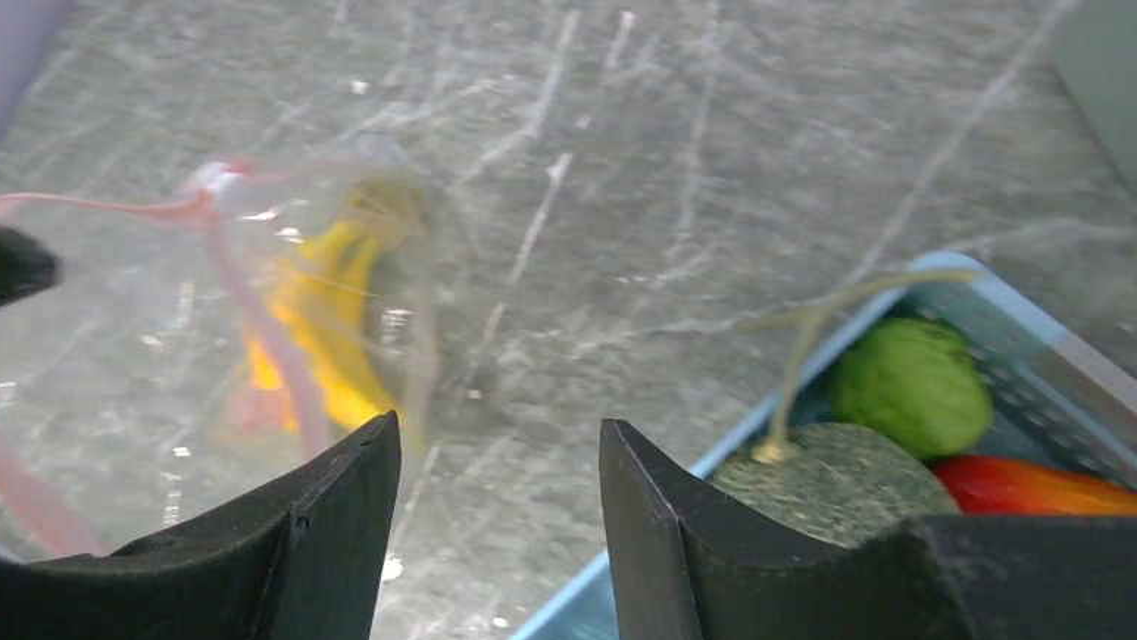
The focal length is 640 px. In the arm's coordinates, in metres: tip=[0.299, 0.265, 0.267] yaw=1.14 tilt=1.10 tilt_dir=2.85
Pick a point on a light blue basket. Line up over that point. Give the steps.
Light blue basket: at (1052, 381)
Going straight down, the gripper lands at: (624, 466)
Offset right in the image ≈ 0.206 m
Offset up in the image ≈ 0.035 m
Image right, in the arm's axes = (cos(yaw), sin(yaw)) = (cos(1.14), sin(1.14)) = (0.418, 0.909)
Image up, in the arm's axes = (-sin(yaw), cos(yaw)) = (-0.909, 0.418)
Move = offset right × image right + offset up × image up = 0.206 × (0.418, 0.909) + 0.035 × (-0.909, 0.418) = (0.054, 0.202) m
Goal = tip + move = (0.299, 0.265) + (0.054, 0.202) = (0.353, 0.467) m
Length of the move = √(0.054² + 0.202²) = 0.209 m
Lined up already (within 0.02 m)? 0.209 ≥ 0.02, so no
